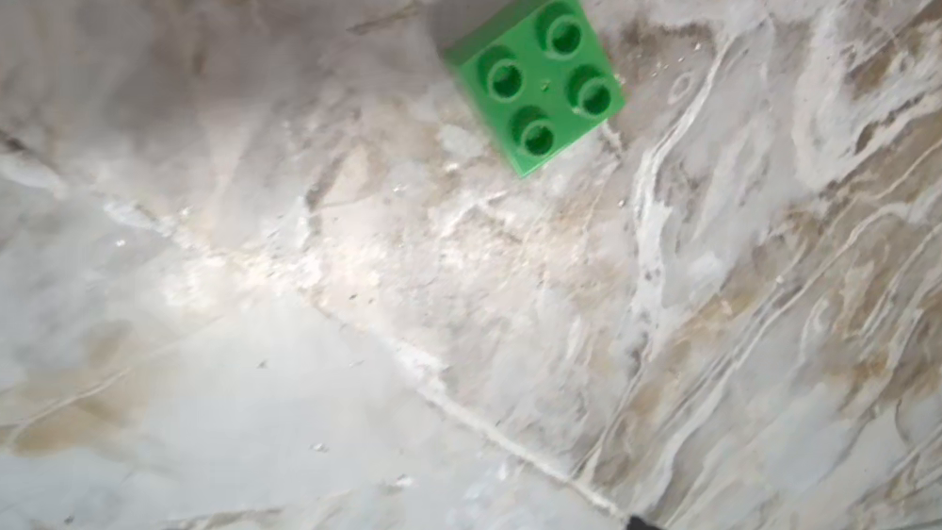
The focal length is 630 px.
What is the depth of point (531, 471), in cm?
21.5
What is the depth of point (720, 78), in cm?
17.9
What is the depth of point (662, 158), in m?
0.18
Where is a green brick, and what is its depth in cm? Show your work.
Position in the image: (530, 63)
Edge pixels: (481, 113), (596, 36)
Apparent size = √((596 − 481)² + (113 − 36)²) = 138 px
Actual size ≈ 3.2 cm
Depth = focal length × actual size / apparent size = 630 × 3.2 / 138 = 14.6 cm
